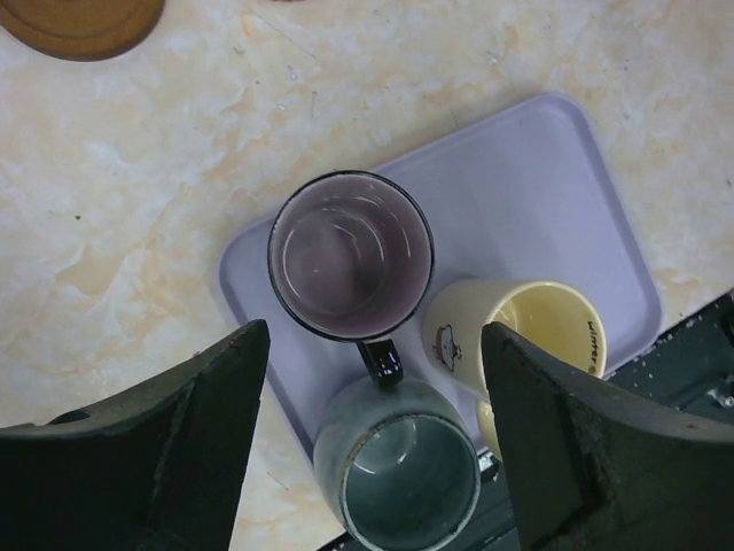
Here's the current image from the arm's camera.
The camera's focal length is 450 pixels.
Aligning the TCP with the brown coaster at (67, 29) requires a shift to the left.
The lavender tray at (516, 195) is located 24.0 cm from the end effector's fingertips.
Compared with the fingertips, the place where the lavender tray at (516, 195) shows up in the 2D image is higher.
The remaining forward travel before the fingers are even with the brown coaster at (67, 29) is 20.9 cm.
